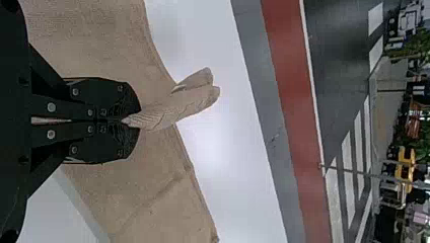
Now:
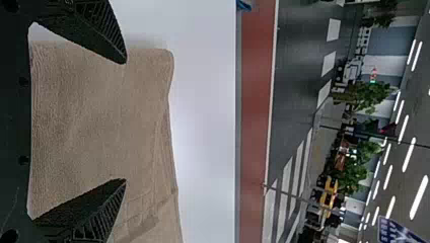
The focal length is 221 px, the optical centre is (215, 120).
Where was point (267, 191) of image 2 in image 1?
[326, 171]
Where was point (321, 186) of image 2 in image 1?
[394, 159]
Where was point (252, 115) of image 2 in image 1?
[292, 94]
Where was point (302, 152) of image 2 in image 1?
[361, 124]
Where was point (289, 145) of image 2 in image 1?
[342, 117]
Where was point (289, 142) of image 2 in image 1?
[342, 115]
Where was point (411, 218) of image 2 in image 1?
out of view
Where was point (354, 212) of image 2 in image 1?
out of view
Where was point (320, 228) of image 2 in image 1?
[402, 205]
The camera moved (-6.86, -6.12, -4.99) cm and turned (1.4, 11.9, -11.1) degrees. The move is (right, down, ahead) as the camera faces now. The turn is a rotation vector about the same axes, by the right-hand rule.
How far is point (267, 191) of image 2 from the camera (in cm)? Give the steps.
Match in image 1: (326, 171)
Lens distortion: small
With the camera's turn undone = (326, 171) rotated by (-1.4, -11.9, 11.1) degrees = (263, 188)
Shift in x = 263 - 267 = -4 px, too small to triangulate
Depth: about 365.0 cm
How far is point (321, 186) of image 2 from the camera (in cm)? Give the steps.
Match in image 1: (394, 159)
Lens distortion: small
With the camera's turn undone = (394, 159) rotated by (-1.4, -11.9, 11.1) degrees = (320, 185)
Shift in x = 320 - 321 = -1 px, too small to triangulate
Depth: about 816.5 cm
